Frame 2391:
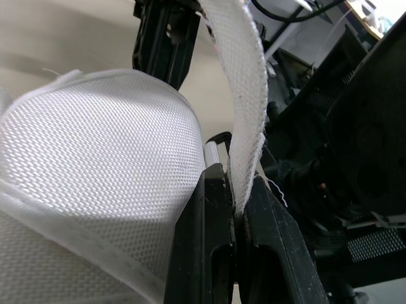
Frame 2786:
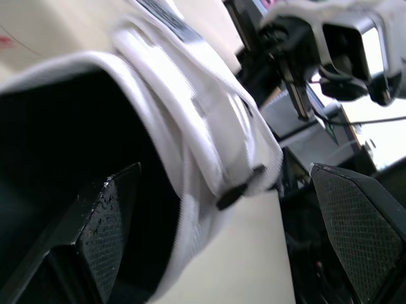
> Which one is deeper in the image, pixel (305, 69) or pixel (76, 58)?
pixel (305, 69)
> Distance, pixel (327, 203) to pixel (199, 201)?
1.8 inches
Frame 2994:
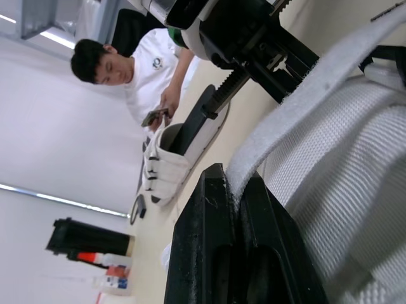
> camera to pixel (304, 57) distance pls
5.4 inches
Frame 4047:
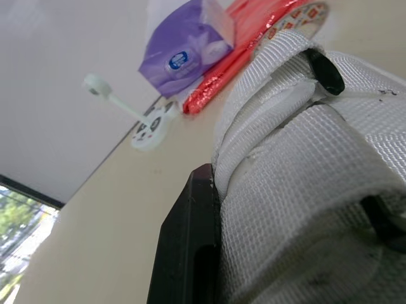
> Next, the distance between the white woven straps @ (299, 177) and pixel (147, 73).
12.3 inches
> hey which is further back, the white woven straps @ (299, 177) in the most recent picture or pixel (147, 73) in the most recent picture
pixel (147, 73) in the most recent picture
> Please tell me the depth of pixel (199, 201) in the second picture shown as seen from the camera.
3.7 inches
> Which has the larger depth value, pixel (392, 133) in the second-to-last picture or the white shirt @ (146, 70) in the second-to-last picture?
the white shirt @ (146, 70) in the second-to-last picture
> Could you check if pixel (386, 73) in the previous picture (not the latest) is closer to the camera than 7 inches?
yes
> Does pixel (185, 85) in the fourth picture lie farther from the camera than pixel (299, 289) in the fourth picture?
yes
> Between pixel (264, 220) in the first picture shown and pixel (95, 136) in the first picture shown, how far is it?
2.4 inches
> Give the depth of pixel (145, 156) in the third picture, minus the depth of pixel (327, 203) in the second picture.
12.5 inches
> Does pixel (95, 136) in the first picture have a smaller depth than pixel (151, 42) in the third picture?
yes
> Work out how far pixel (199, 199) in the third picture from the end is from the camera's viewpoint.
3.7 inches
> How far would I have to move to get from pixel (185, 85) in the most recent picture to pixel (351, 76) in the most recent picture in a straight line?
11.0 inches
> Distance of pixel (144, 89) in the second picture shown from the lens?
3.6 inches
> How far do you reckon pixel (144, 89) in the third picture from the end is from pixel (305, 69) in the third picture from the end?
6.2 inches
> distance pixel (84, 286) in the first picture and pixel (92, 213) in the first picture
0.7 inches
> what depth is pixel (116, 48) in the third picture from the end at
3.9 inches
